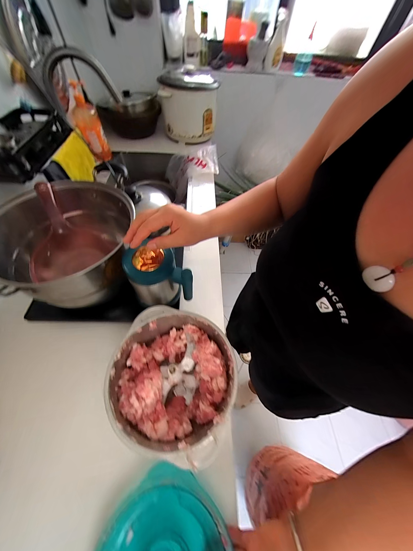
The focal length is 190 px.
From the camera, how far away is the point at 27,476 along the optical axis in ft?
1.218

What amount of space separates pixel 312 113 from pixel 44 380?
1.875 m

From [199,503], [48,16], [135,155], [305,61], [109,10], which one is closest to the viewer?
[199,503]

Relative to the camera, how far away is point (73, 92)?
715 millimetres

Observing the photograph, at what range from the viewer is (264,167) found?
1325 mm

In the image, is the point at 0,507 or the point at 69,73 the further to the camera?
the point at 69,73

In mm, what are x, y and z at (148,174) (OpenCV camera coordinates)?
(-349, -609, 1143)

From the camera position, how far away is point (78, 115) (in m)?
0.788

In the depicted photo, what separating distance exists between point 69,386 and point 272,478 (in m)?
0.744

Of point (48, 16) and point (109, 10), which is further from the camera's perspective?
point (109, 10)

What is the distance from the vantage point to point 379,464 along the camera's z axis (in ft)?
0.898

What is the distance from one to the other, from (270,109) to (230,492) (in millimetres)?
1631

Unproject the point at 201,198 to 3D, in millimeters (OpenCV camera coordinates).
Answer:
(-26, -399, 981)

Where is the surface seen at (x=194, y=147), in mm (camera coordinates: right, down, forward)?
(-68, -707, 1048)

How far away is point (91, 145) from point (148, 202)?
47.2 cm

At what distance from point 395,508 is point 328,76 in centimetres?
190.5

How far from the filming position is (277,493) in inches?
23.36

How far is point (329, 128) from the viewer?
8.99 inches

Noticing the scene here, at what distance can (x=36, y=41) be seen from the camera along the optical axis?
1.842 feet

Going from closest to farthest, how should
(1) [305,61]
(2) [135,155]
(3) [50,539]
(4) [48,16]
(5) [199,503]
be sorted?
(5) [199,503] < (3) [50,539] < (4) [48,16] < (2) [135,155] < (1) [305,61]

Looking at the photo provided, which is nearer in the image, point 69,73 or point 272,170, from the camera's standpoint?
point 69,73

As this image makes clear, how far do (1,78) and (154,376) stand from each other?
0.878 m

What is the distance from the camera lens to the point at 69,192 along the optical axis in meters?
0.462
